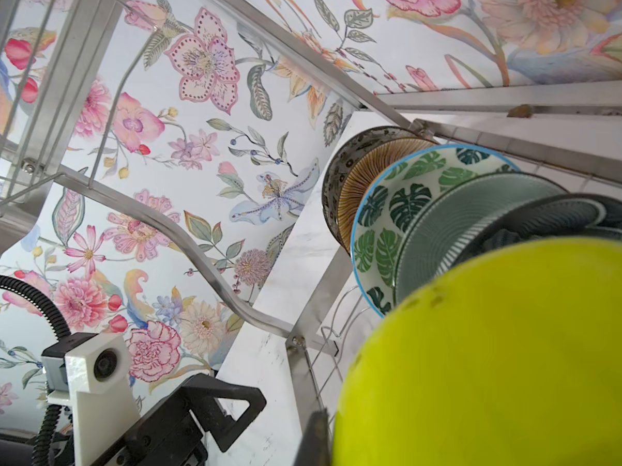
Out of pixel column 546, row 51 and pixel column 178, row 129, which is closer in?
(A) pixel column 546, row 51
(B) pixel column 178, row 129
(A)
Need depth of pixel column 194, row 251 from the camera.
(A) 35.3 centimeters
(B) 146.9 centimeters
(C) 91.3 centimeters
(D) 56.8 centimeters
(A)
At what distance from the camera does pixel column 363, row 185 appear?
(A) 25.8 centimeters
(B) 54.6 centimeters
(A)
Which is further off, pixel column 581, row 101 or pixel column 212, row 258?
(A) pixel column 581, row 101
(B) pixel column 212, row 258
(B)
